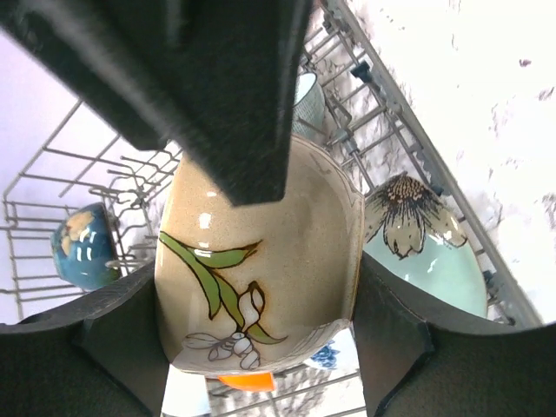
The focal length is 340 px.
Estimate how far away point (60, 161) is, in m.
0.523
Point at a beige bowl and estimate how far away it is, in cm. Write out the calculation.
Pixel: (255, 281)
Opposite edges: (156, 263), (361, 247)
Apparent span = sqrt((361 - 156)^2 + (263 - 247)^2) = 206 px
Real span ≈ 7.1 cm
Depth = focal length * real span / apparent span = 340 * 7.1 / 206 = 11.7 cm
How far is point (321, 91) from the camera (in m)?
0.320
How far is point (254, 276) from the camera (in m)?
0.107
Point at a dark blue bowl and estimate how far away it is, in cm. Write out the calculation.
Pixel: (82, 243)
Opposite edges: (53, 257), (113, 241)
Apparent span = sqrt((113 - 53)^2 + (257 - 241)^2) = 62 px
Real span ≈ 7.7 cm
Depth = focal length * real span / apparent span = 340 * 7.7 / 62 = 42.2 cm
